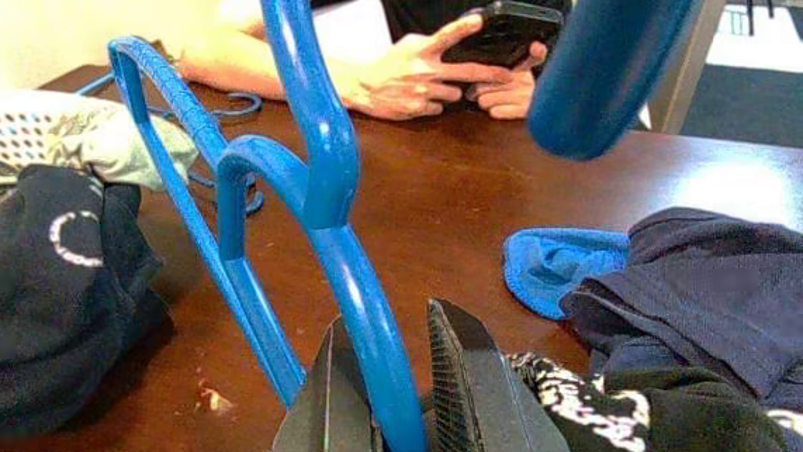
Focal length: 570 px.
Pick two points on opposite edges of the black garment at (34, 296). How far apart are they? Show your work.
Physical size: about 13.9 cm
Edge pixels: (34, 166), (34, 432)
Apparent size = 432 - 166 = 266 px
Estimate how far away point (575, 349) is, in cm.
34.8
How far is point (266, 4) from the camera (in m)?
0.071
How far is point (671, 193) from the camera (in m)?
0.465
